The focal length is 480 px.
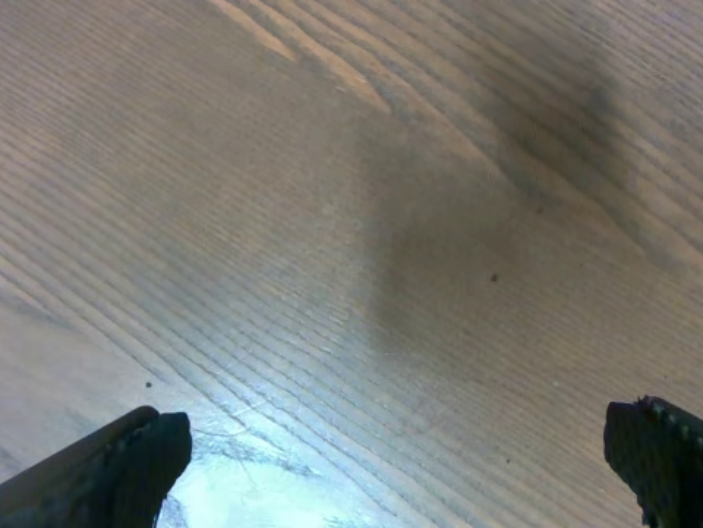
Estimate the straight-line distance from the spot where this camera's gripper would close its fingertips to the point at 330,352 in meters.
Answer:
0.151

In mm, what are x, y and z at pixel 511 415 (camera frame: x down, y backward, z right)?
(77, -236, 82)

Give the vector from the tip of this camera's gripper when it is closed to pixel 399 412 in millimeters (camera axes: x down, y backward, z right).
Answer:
(41, -144, 16)

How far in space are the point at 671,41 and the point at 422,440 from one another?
264mm

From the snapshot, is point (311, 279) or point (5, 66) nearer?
point (311, 279)

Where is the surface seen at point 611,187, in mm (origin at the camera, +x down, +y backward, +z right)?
(-42, -248, 143)

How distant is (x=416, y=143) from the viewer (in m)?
0.256

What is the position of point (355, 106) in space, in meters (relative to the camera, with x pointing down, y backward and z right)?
(-0.086, -0.259, 0.003)

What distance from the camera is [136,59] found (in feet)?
0.877

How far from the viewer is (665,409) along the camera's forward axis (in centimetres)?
7.7

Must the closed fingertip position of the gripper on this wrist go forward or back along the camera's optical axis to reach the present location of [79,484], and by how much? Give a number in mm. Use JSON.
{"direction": "back", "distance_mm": 20}

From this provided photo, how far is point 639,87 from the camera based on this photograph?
0.254m

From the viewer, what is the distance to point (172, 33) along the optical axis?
268 mm

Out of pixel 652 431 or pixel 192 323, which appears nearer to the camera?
pixel 652 431

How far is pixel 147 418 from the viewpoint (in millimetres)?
93

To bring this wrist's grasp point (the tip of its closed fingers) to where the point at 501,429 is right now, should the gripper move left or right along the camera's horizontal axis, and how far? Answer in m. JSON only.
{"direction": "right", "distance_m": 0.068}

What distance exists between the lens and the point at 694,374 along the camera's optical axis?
0.234m

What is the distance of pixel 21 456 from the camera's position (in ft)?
0.804

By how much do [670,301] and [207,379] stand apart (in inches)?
9.66

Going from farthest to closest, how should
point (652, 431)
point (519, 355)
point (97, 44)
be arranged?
point (97, 44) > point (519, 355) > point (652, 431)

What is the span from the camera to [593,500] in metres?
0.229

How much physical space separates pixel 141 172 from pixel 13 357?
0.111 metres

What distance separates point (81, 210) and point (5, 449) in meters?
0.122

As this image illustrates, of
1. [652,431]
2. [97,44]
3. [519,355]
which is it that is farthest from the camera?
[97,44]

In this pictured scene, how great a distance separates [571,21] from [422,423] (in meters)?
0.239

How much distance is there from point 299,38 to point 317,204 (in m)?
0.094

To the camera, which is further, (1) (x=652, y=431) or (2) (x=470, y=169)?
(2) (x=470, y=169)
